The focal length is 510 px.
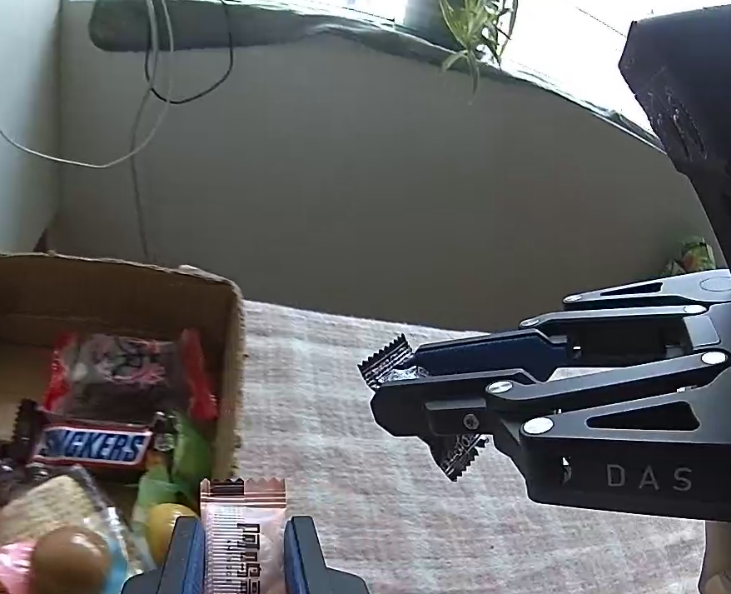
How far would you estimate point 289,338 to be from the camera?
1.144 ft

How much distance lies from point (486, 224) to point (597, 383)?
2.463 feet

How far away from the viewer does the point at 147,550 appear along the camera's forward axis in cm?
17.0

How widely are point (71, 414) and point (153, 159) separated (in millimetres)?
536

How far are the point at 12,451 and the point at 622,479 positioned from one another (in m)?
0.25

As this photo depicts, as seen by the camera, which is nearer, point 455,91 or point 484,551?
point 484,551

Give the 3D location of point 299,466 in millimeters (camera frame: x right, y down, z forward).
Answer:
(-35, 91, 264)

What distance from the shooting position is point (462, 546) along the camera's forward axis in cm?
25.3

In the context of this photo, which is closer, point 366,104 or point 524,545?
point 524,545

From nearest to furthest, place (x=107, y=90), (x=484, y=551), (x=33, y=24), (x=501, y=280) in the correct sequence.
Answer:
(x=484, y=551) < (x=33, y=24) < (x=107, y=90) < (x=501, y=280)

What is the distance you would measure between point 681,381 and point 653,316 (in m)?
0.05

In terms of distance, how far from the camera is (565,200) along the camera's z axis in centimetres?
84.9

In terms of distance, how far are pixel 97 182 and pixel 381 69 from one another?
435mm

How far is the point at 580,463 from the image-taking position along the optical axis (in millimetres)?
100

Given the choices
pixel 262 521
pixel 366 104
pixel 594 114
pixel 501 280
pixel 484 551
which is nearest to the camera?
pixel 262 521

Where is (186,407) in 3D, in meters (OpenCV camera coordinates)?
(-0.093, 0.057, 0.250)

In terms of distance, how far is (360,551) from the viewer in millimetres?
231

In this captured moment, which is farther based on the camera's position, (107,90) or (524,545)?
(107,90)

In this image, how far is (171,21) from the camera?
0.57 m

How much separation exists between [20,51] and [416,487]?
0.56m

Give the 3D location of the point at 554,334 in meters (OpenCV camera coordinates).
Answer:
(0.071, 0.011, 0.180)

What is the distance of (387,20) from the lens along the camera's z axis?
75.7 cm

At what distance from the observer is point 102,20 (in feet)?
1.78
